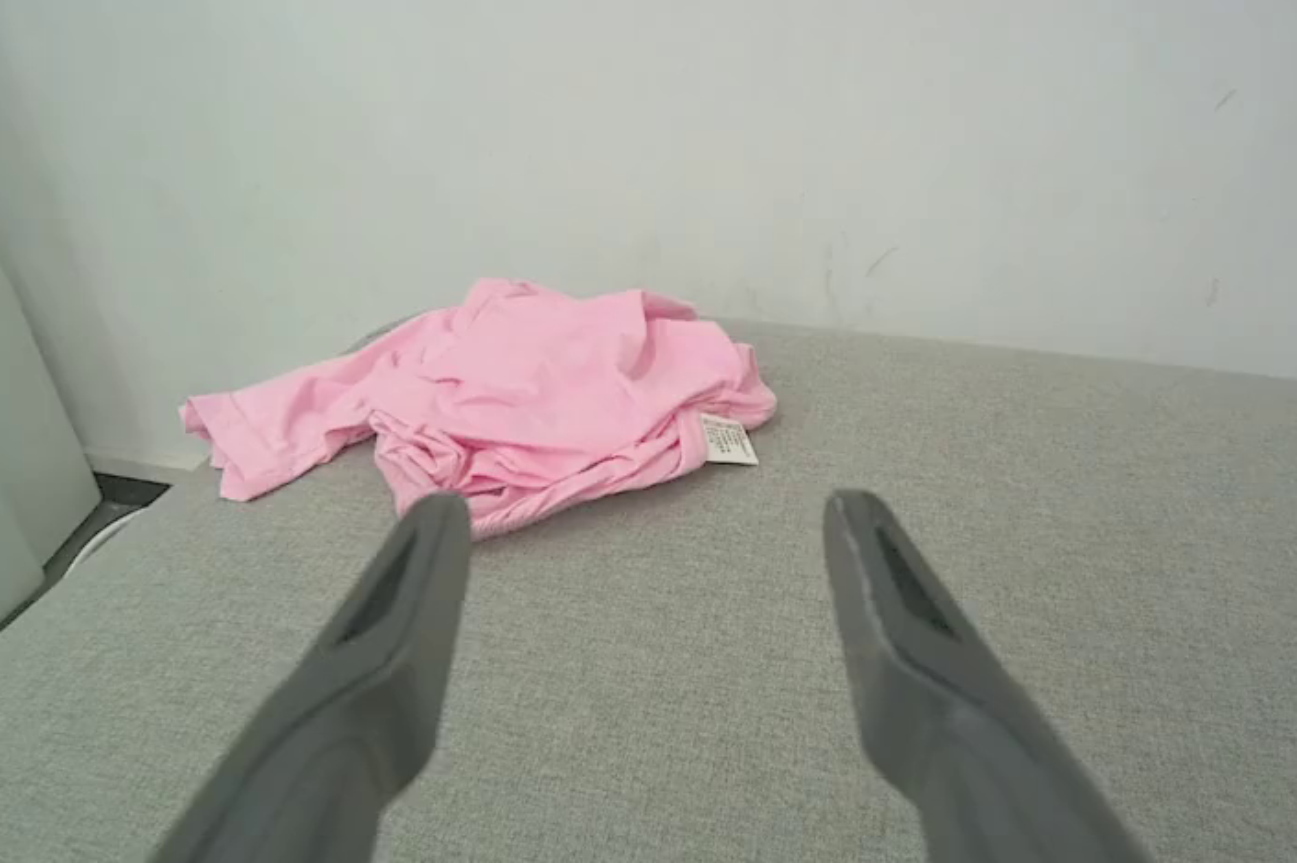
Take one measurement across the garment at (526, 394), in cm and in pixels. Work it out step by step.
Physical span ~ 24.4 cm
Edge pixels: (220, 492), (725, 332)
Apparent span = sqrt((725 - 220)**2 + (492 - 332)**2) = 530 px
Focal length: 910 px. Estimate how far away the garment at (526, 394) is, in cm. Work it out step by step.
Distance = focal length * physical span / apparent span = 910 * 24.4 / 530 = 41.9 cm
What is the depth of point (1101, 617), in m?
0.30
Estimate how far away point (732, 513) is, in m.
0.36
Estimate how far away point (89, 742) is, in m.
0.30
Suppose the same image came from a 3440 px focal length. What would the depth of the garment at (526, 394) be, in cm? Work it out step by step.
Distance = focal length * physical span / apparent span = 3440 * 24.4 / 530 = 158.4 cm
